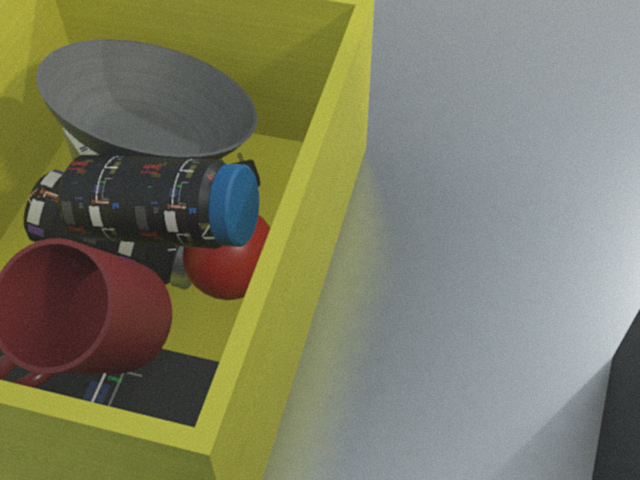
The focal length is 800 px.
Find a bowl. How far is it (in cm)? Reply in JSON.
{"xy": [145, 100], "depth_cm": 70.0}
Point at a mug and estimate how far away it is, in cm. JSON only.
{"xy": [74, 309], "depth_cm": 52.9}
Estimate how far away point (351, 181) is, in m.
0.73
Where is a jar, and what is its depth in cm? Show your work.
Position in the image: (159, 200)
Edge pixels: (58, 197), (258, 205)
Size in the image = √((258 − 58)² + (205 − 197)²) = 200 px
Real size ≈ 13.9 cm
Distance from the camera = focal length × real size ÷ size in the image = 800 × 13.9 ÷ 200 = 55.6 cm
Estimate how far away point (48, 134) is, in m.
0.76
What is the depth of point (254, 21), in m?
0.68
